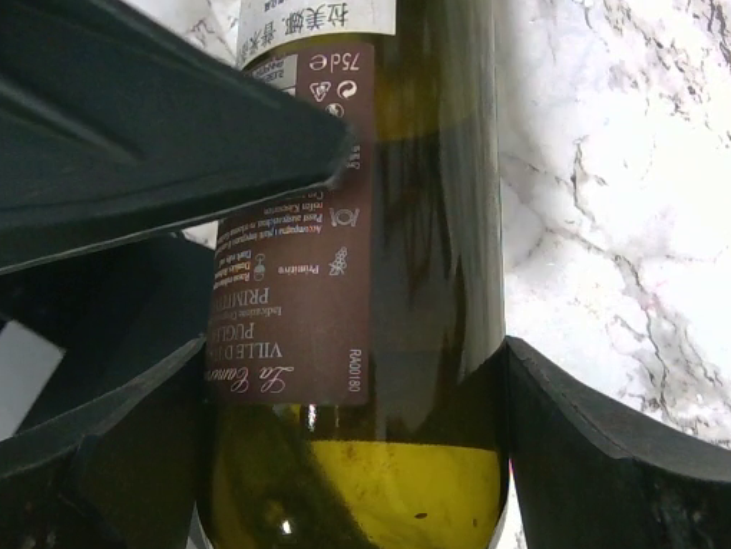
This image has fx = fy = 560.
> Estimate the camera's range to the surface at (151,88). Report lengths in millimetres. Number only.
97
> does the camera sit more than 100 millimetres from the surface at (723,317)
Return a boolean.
True
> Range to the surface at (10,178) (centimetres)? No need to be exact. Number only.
9
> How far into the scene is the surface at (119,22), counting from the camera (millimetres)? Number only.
96
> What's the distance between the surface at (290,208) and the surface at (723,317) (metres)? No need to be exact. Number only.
0.19
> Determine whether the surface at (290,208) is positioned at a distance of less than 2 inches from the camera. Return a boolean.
False
